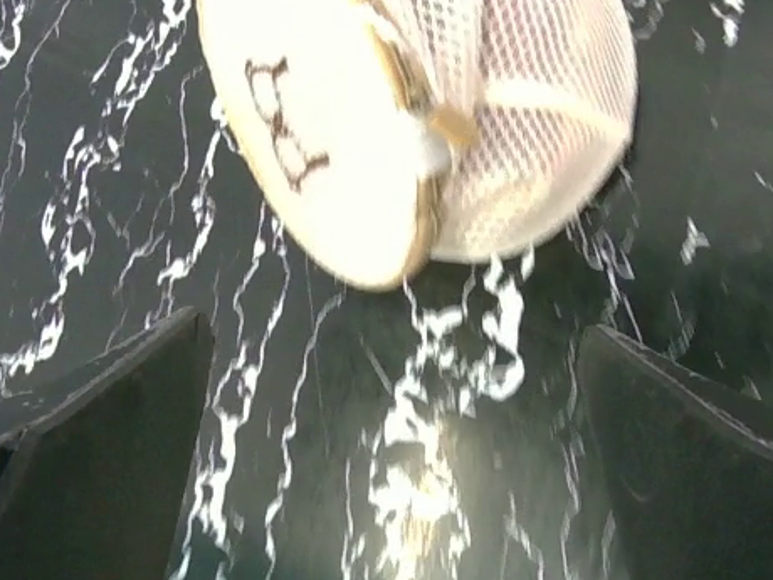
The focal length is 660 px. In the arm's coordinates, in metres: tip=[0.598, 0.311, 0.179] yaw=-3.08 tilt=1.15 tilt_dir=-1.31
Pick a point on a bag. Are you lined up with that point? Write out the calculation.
Bag: at (419, 56)
Where the gripper would land if it went straight down: (536, 373)
Error right in the image ≈ -0.004 m
Error up in the image ≈ 0.089 m
Image right, in the arm's axes = (cos(yaw), sin(yaw)) = (cos(-3.08), sin(-3.08)) = (-0.998, -0.062)
Image up, in the arm's axes = (-sin(yaw), cos(yaw)) = (0.062, -0.998)
Move = error right × image right + error up × image up = -0.004 × (-0.998, -0.062) + 0.089 × (0.062, -0.998) = (0.010, -0.089) m
Target = tip + move = (0.598, 0.311) + (0.010, -0.089) = (0.608, 0.222) m
Length of the move = √(0.010² + (-0.089)²) = 0.090 m
Lined up (within 0.02 m)? 0.090 ≥ 0.02, so no
